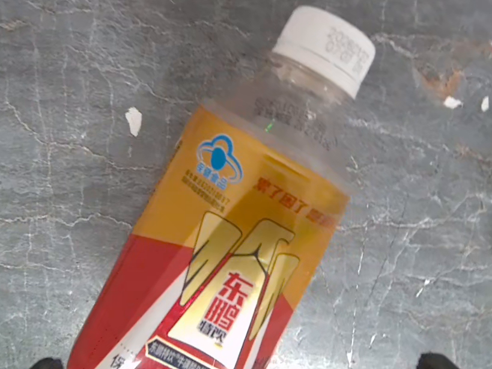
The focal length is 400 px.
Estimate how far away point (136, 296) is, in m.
0.12
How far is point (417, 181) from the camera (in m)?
0.17
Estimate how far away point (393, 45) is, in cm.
16.2
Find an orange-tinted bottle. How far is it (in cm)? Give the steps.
Pixel: (224, 249)
Endpoints: (155, 189), (315, 269)
Span in the image = √((315 - 155)² + (269 - 189)²) = 179 px
Real span ≈ 5.4 cm
Distance from the camera = focal length × real span / span in the image = 400 × 5.4 / 179 = 12.1 cm
